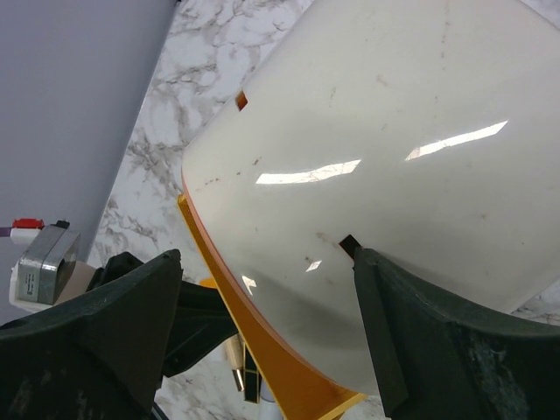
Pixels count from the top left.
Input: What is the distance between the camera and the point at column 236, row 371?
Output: 45.2 centimeters
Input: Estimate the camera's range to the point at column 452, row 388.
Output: 6.7 centimeters
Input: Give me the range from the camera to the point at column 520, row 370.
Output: 5.2 centimeters
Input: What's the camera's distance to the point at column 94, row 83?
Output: 64.6 centimeters
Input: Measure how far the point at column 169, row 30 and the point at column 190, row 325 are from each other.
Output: 60.3 centimeters
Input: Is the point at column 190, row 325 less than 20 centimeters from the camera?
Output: no
